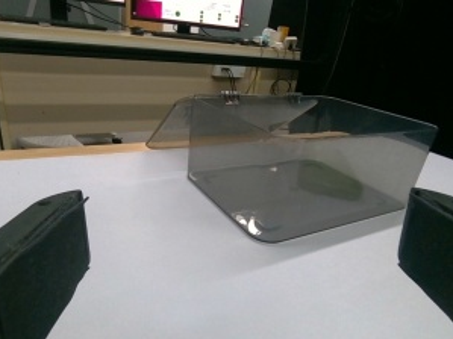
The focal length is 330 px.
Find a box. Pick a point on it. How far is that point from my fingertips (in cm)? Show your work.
Where the fingertips would meet: pixel (238, 200), depth ≈ 11.2 cm
Box: pixel (306, 162), depth ≈ 26.5 cm
Forward = object depth − fingertip depth = 26.5 − 11.2 = 15.3 cm
Right of the fingertips ≈ 6.9 cm
Down from the fingertips ≈ -2.1 cm
Total distance = √(forward² + right² + down²) = √(15.3² + 6.9² + (-2.1)²) = 16.9 cm
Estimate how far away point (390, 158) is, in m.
0.320
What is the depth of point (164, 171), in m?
0.412
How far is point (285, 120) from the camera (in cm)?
45.9
